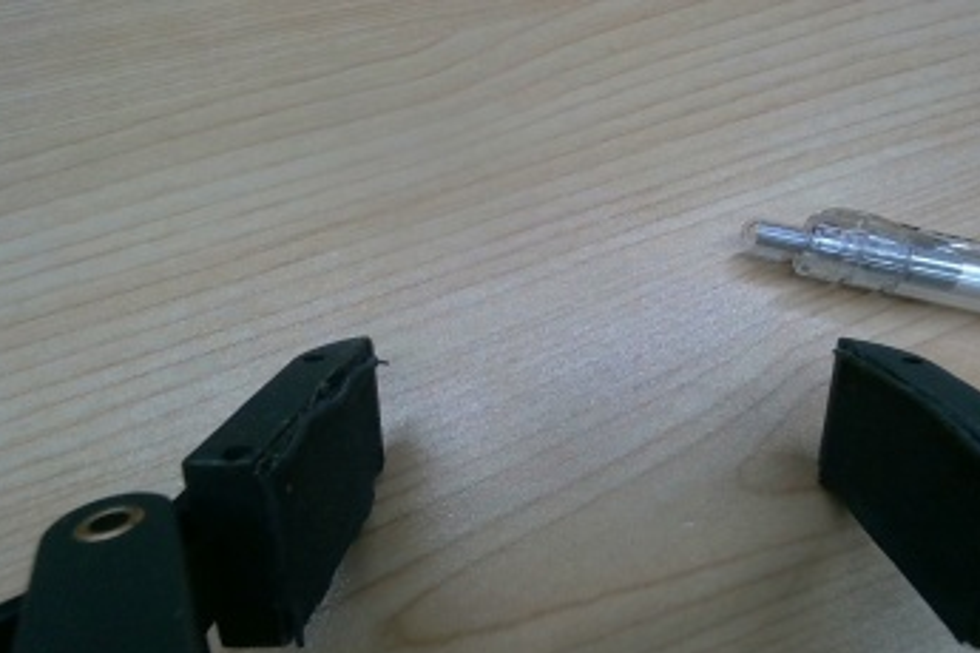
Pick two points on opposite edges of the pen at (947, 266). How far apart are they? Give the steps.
True span ≈ 1.3 cm
Edge pixels: (939, 303), (954, 236)
Span in pixels = sqrt((954 - 939)^2 + (303 - 236)^2) = 69 px
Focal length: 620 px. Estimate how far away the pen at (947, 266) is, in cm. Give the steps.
Distance = focal length * true span / span in pixels = 620 * 1.3 / 69 = 11.7 cm
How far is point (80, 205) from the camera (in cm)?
13.2
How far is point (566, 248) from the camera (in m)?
0.126
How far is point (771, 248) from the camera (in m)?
0.121
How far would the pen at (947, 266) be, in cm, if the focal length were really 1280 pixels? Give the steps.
Distance = focal length * true span / span in pixels = 1280 * 1.3 / 69 = 24.1 cm
